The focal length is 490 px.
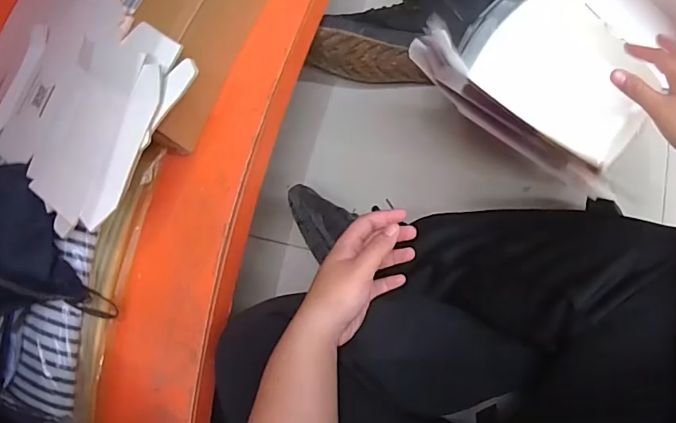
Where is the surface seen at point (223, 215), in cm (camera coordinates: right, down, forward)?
(-12.3, 0.4, 51.3)

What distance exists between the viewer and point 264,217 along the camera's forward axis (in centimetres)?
69.5

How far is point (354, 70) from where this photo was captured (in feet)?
2.195

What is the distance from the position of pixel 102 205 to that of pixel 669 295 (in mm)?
519

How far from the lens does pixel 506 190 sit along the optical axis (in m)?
0.628

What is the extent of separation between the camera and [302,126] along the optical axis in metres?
0.728

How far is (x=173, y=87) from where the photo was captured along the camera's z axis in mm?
444

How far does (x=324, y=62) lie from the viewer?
66.9 centimetres

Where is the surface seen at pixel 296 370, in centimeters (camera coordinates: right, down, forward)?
(-3.7, 12.3, 37.1)

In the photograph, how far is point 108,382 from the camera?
1.685ft

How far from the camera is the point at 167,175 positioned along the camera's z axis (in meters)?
0.548

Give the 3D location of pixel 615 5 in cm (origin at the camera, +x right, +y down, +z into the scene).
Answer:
(41.0, -32.9, 62.3)

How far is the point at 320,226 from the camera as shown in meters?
0.583
